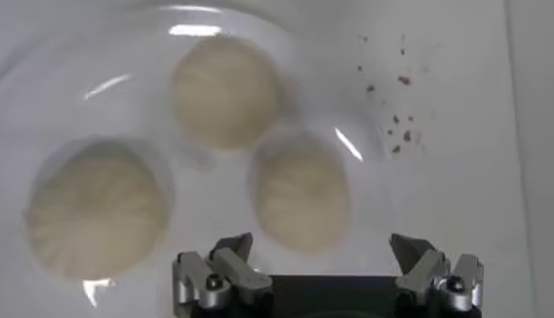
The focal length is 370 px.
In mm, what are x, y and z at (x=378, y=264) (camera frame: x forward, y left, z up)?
(326, -93, -96)

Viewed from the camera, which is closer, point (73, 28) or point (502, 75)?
point (73, 28)

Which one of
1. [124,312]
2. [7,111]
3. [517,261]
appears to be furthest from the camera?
[517,261]

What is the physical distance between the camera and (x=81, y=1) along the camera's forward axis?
10.98 inches

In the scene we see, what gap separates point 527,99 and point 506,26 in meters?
0.087

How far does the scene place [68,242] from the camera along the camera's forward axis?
261 mm

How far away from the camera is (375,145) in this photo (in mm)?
324

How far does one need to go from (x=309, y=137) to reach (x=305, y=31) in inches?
3.79

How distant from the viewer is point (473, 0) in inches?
14.84

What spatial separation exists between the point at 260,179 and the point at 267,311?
16.7cm

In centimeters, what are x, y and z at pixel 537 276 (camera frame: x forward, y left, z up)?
(37.0, -28.2, -12.7)

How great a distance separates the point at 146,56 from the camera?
0.899ft

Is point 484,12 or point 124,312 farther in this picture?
point 484,12

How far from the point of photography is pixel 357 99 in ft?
1.041

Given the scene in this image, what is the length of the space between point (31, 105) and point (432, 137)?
13.11 inches

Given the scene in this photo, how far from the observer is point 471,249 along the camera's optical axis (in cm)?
35.5

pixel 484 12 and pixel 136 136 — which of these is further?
pixel 484 12

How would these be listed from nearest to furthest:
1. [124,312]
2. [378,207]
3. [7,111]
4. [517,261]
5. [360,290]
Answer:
[360,290], [7,111], [124,312], [378,207], [517,261]

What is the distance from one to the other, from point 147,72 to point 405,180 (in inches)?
9.60

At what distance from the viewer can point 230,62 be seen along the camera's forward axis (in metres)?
0.293

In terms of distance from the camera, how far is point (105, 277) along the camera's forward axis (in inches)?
10.53

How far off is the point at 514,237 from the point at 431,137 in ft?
0.478

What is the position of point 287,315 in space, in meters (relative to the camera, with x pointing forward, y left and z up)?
(0.138, -0.004, -0.059)
